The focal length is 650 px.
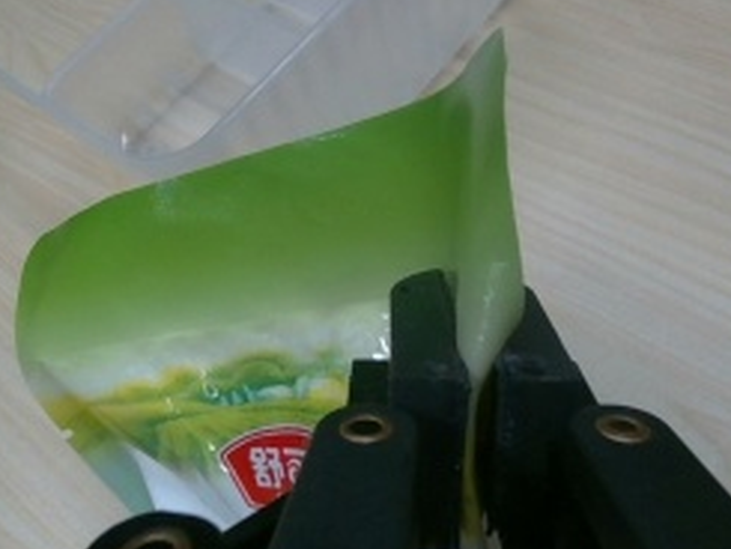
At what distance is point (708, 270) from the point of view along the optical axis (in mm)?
250

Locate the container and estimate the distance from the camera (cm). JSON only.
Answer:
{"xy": [261, 31], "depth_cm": 36.5}

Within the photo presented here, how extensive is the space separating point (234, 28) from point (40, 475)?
0.790 ft

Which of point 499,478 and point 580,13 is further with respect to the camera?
point 580,13

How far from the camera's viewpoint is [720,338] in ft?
0.777

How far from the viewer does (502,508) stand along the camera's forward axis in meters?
0.078

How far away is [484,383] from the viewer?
8.3 centimetres

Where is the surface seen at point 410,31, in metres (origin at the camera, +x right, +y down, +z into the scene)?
(0.020, -0.104, 0.279)

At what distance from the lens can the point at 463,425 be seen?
0.258 ft

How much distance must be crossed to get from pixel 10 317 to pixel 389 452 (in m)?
0.308

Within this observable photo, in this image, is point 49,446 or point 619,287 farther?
point 49,446

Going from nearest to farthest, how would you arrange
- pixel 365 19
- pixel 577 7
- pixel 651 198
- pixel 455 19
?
pixel 365 19
pixel 651 198
pixel 455 19
pixel 577 7

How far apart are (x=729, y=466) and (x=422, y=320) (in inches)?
7.17

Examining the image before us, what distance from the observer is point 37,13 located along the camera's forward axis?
43.2 cm

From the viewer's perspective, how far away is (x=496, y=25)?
0.335 metres

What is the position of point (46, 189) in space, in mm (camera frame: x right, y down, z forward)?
(-170, -45, 355)

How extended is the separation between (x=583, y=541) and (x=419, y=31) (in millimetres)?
256

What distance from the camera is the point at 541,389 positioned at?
0.247 ft
